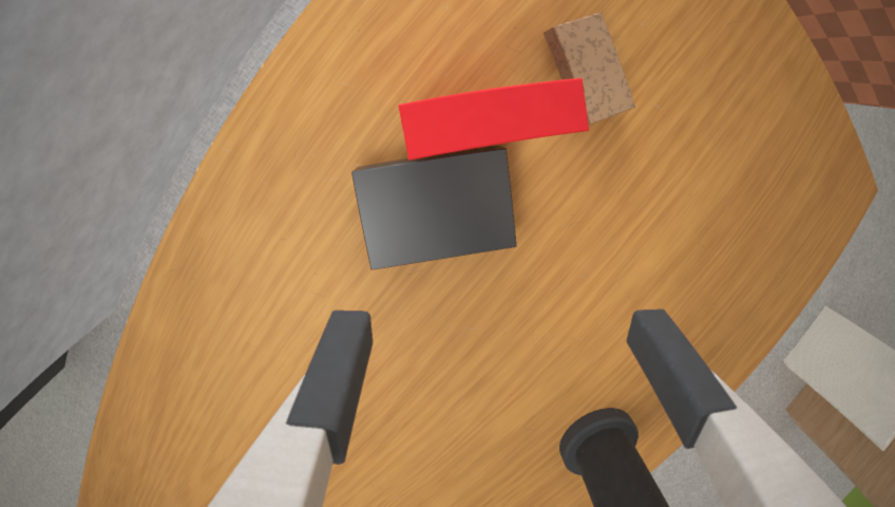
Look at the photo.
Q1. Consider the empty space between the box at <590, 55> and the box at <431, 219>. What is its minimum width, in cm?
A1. 7 cm

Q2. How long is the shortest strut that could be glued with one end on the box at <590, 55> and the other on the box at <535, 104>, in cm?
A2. 4 cm

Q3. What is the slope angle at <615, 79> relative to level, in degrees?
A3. 0°

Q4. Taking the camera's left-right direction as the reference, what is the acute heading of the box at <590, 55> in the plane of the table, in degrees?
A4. 67°

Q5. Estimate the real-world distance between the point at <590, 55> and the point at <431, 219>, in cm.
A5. 17 cm

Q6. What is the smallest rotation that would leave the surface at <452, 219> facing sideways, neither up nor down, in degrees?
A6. 90°

